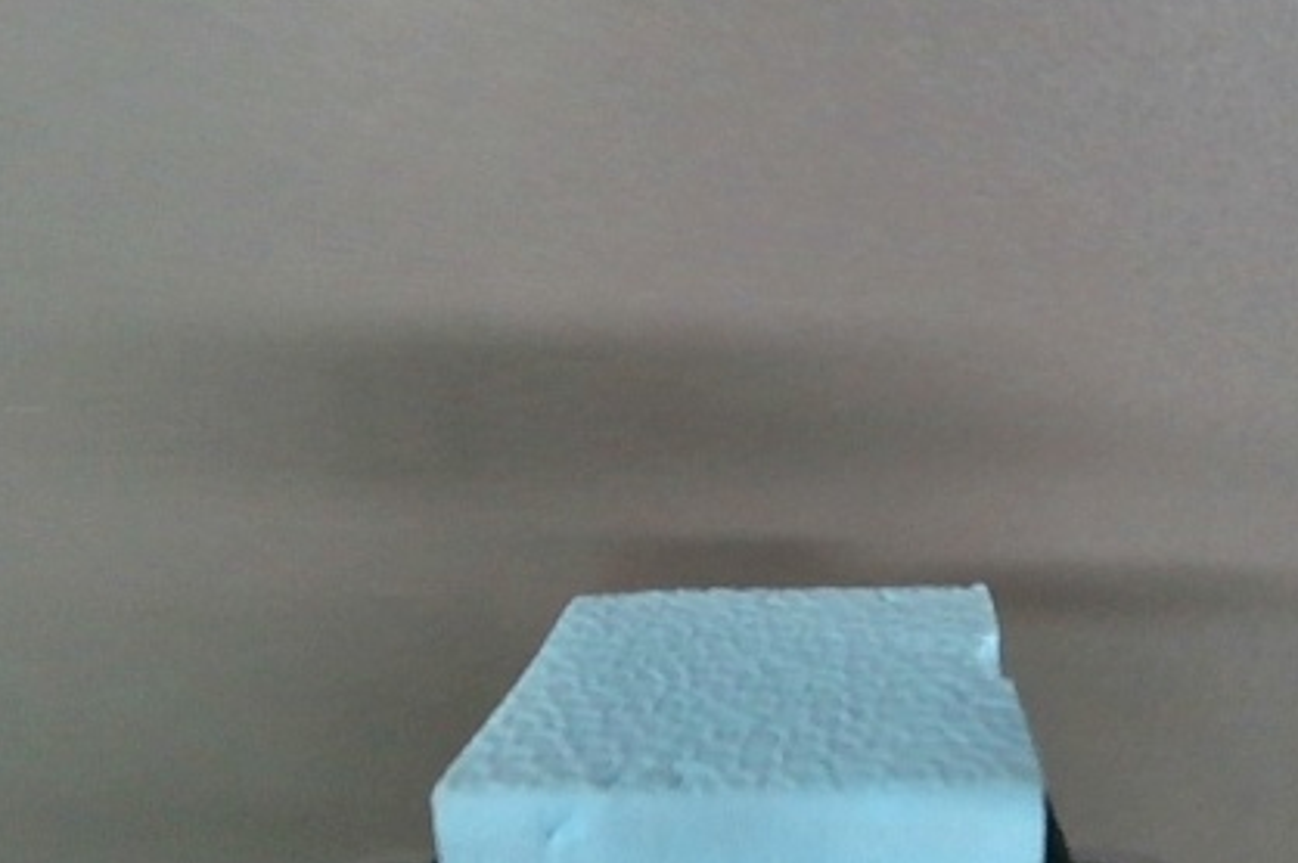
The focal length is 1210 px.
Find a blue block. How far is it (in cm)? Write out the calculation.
Pixel: (740, 833)
Opposite edges: (439, 859), (1041, 852)
Size in pixels = sqrt((1041 - 439)^2 + (859 - 852)^2) = 602 px
Actual size: about 6.0 cm
Depth = focal length * actual size / size in pixels = 1210 * 6.0 / 602 = 12.1 cm
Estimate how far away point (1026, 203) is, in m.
0.218
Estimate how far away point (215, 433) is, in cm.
24.5
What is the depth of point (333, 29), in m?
0.226
